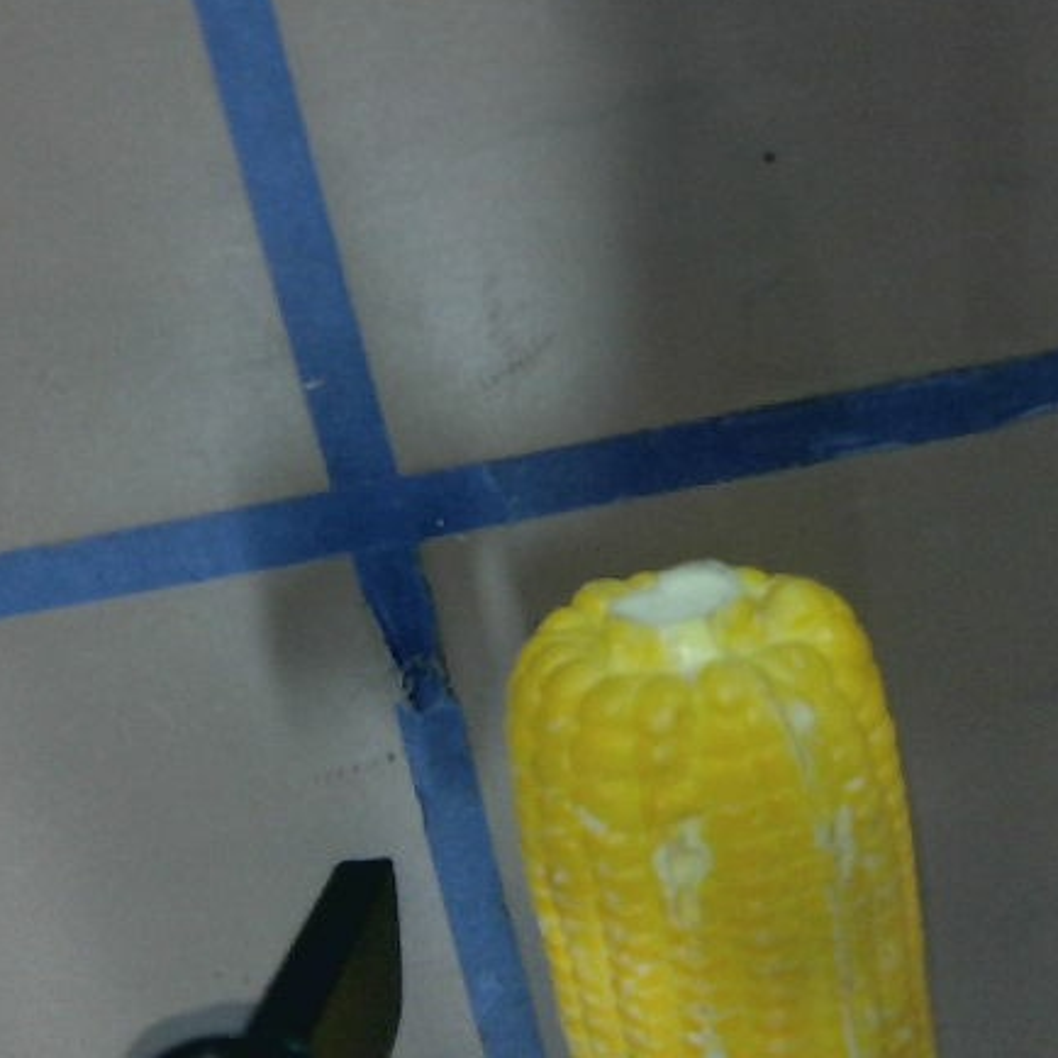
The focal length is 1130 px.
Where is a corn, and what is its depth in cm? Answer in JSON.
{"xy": [713, 803], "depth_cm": 13.0}
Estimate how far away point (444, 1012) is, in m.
0.190
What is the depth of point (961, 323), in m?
0.162
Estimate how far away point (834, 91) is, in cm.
15.3
